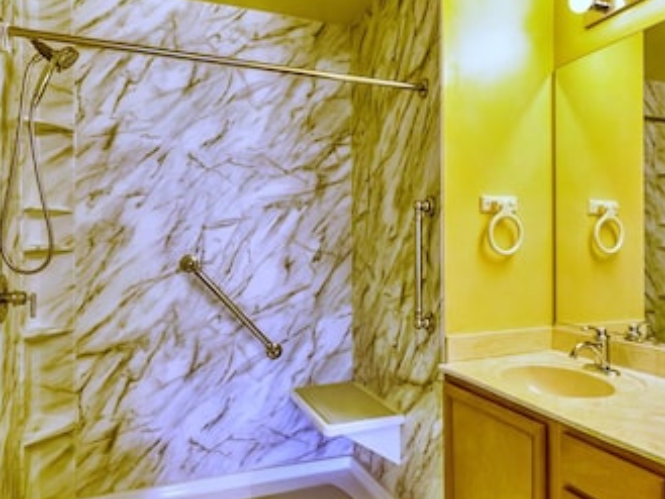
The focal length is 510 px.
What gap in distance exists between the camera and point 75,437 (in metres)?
2.55

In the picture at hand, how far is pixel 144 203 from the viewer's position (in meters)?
2.66

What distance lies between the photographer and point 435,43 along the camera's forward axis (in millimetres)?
2050

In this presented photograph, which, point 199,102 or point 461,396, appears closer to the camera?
point 461,396

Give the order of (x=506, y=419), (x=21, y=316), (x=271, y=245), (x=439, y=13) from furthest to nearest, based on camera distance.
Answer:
(x=271, y=245)
(x=21, y=316)
(x=439, y=13)
(x=506, y=419)

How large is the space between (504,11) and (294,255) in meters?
1.57

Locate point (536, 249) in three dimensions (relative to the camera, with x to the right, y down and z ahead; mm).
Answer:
(891, 3, 2111)

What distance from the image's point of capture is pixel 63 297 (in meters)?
2.54

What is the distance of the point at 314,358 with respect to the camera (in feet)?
9.48

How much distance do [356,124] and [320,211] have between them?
53cm

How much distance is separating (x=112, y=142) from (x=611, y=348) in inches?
95.5

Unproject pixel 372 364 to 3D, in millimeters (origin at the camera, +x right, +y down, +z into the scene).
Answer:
(231, 612, 2658)

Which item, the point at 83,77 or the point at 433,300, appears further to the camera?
the point at 83,77

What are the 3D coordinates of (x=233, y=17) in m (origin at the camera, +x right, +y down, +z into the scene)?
(-0.49, -1.20, 2.82)

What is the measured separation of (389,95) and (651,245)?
135 cm

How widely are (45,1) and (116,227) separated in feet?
3.51

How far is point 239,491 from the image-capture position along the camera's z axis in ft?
8.81

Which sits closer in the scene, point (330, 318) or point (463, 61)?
point (463, 61)

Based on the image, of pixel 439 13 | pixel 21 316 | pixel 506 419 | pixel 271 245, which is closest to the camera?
pixel 506 419

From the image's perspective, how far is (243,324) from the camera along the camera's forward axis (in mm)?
2763

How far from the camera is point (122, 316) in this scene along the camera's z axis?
262cm

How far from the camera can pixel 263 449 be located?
2813mm

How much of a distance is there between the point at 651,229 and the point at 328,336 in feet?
5.78
